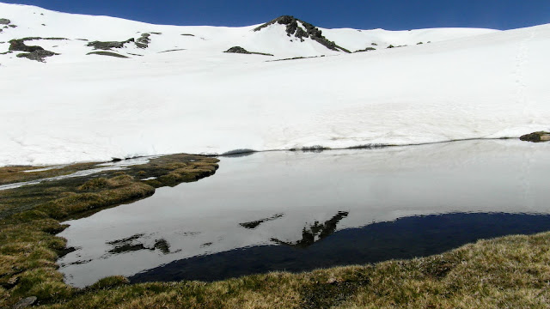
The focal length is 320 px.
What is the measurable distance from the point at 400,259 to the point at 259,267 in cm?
684

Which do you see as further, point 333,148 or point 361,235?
point 333,148

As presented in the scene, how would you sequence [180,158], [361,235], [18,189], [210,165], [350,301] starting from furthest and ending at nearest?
1. [180,158]
2. [210,165]
3. [18,189]
4. [361,235]
5. [350,301]

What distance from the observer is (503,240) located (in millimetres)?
15531

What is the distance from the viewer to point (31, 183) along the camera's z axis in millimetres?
42406

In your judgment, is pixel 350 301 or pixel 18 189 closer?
pixel 350 301

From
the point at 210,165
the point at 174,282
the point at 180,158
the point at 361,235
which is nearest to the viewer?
the point at 174,282

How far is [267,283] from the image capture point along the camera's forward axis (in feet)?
43.9

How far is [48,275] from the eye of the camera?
51.2 feet

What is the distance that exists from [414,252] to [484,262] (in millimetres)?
3595

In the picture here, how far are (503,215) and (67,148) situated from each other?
7327 centimetres

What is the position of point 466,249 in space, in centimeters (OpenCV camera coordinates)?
(881, 437, 1466)

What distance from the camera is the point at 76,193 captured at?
111 feet

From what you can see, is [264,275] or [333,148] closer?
[264,275]

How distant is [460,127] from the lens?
6322 centimetres

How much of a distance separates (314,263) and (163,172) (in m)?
36.0

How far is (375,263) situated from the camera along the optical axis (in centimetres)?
1477

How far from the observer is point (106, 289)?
13.8 meters

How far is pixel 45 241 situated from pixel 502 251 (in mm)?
25305

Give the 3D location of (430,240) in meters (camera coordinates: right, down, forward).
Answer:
(8.54, 4.73, 17.44)

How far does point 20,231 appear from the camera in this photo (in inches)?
882

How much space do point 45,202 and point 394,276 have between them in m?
31.1

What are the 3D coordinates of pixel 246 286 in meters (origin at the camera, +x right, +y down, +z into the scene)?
(-1.20, 5.49, 13.25)
